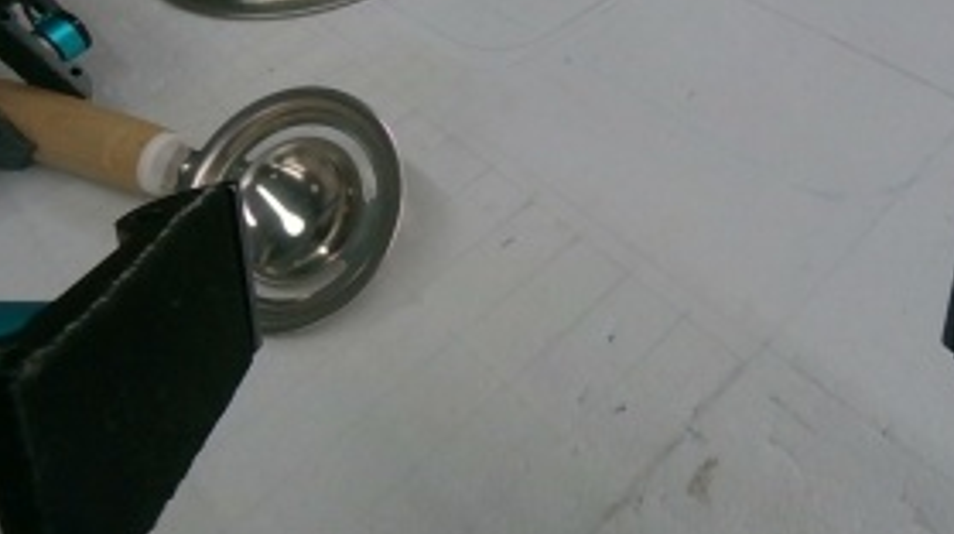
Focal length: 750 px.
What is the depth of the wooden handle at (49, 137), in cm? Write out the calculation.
Physical span ≈ 2.2 cm
Edges: (41, 163), (63, 98)
Span in pixels = √((63 − 41)² + (163 − 98)²) = 69 px
Depth = focal length × physical span / span in pixels = 750 × 2.2 / 69 = 23.9 cm
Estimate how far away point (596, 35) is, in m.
0.281
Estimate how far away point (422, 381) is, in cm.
19.1
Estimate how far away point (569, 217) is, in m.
0.223
